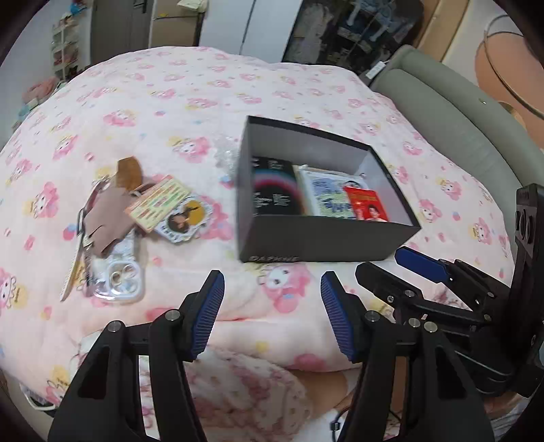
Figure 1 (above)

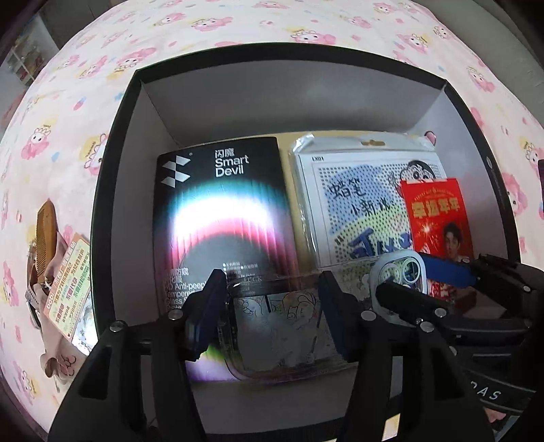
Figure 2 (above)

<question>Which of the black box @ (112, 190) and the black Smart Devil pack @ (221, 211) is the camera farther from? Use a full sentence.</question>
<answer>Ranking the black box @ (112, 190) and the black Smart Devil pack @ (221, 211) by depth, the farther comes out as the black Smart Devil pack.</answer>
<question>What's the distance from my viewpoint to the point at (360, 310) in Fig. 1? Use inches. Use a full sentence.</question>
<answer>The depth of the point at (360, 310) in Fig. 1 is 3.1 in.</answer>
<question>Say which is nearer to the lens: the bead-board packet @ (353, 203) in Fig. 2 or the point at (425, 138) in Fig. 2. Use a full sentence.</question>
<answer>Of the bead-board packet @ (353, 203) in Fig. 2 and the point at (425, 138) in Fig. 2, the lower depth value goes to the bead-board packet @ (353, 203) in Fig. 2.</answer>
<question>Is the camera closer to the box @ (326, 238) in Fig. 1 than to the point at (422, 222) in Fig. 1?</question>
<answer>yep</answer>
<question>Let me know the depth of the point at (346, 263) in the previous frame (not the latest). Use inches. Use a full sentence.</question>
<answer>Along the camera's viewing axis, the point at (346, 263) in the previous frame (not the latest) is 13.1 in out.</answer>
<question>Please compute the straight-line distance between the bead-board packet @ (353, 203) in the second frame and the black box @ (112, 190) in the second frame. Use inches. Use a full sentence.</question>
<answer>Measured point to point, the bead-board packet @ (353, 203) in the second frame and the black box @ (112, 190) in the second frame are 6.5 in apart.</answer>
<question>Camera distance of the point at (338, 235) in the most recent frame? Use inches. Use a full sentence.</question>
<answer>The picture puts the point at (338, 235) in the most recent frame at a depth of 5.8 in.</answer>
